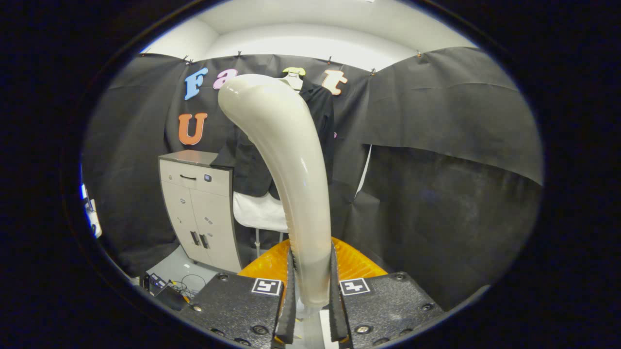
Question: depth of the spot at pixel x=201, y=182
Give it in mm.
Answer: About 605 mm.

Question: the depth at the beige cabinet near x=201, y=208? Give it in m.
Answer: About 0.646 m.

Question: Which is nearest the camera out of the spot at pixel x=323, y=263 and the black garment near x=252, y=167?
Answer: The spot at pixel x=323, y=263.

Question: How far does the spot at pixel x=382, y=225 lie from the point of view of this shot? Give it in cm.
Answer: About 94.9 cm.

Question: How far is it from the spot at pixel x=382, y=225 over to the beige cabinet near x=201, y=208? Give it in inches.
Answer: About 43.9 in.

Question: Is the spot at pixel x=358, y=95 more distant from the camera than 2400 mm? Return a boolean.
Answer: False

